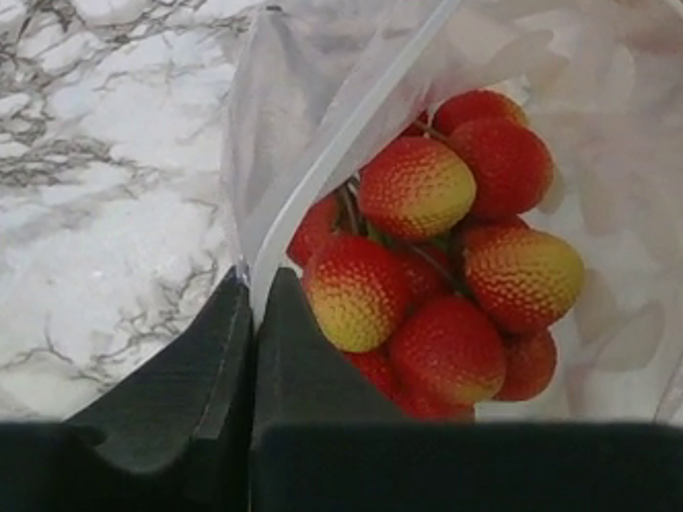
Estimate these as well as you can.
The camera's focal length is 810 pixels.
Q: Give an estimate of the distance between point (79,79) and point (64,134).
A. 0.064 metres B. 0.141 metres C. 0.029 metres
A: C
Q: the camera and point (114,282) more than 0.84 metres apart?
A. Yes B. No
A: B
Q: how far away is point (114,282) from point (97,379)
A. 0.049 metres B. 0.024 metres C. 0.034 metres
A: A
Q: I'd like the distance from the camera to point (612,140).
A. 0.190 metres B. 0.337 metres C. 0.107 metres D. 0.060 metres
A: B
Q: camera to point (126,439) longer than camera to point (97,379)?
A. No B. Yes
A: A
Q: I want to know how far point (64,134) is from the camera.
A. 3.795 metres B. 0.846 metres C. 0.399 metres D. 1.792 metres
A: C
